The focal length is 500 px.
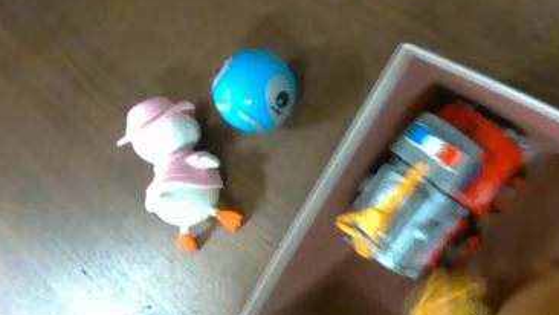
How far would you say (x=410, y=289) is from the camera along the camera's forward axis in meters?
0.314

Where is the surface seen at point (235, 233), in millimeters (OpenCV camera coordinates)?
(-34, 61, 401)

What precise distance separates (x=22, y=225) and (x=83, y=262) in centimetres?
11.3

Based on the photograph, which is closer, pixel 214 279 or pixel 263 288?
pixel 263 288

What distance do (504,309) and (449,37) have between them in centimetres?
18.9

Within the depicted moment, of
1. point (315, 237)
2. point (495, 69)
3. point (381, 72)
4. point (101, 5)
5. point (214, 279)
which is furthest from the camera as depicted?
point (101, 5)

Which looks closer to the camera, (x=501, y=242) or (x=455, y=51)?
(x=501, y=242)

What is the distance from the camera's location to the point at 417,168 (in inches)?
10.01

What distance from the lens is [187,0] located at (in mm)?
489

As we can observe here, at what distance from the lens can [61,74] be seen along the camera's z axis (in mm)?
572

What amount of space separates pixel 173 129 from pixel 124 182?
111mm

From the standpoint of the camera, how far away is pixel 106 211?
1.605 ft

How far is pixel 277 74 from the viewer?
0.361 m

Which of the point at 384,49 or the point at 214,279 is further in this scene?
the point at 214,279

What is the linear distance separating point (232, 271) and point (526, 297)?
230mm

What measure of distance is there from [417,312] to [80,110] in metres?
0.418

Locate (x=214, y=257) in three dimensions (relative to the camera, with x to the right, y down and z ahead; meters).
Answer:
(-0.052, 0.082, 0.408)

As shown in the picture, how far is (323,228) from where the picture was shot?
0.287 m

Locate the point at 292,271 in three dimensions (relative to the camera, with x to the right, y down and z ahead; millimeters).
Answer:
(8, 66, 285)

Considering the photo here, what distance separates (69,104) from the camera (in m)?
0.554

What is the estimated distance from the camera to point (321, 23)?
399mm

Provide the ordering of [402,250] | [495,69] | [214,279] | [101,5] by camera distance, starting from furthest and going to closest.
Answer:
1. [101,5]
2. [214,279]
3. [495,69]
4. [402,250]
